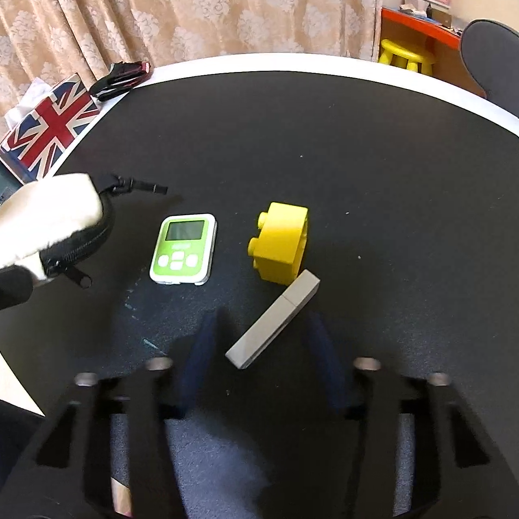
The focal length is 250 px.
Query: Looking from the camera, should the label 'the yellow block near (280, 249) is on the left of the green timer' be rejected?
Result: yes
Query: If the yellow block near (280, 249) tows the green timer behind it, which way is the pair heading in the image, right or left?
Result: right
